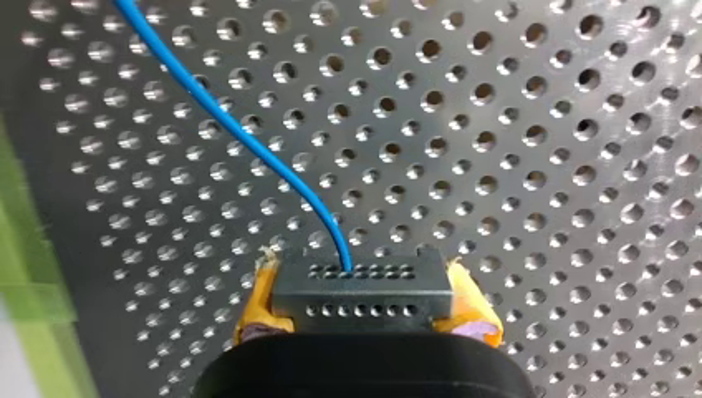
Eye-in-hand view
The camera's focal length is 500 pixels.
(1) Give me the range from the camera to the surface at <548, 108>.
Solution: Close to 20.4 cm.
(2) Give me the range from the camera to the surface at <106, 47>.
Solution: Close to 21.7 cm.
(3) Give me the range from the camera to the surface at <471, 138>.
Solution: Close to 21.3 cm.
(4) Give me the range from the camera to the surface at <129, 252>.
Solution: Close to 26.2 cm.
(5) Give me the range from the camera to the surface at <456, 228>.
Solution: Close to 23.1 cm.
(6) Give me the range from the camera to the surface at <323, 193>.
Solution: Close to 23.3 cm.
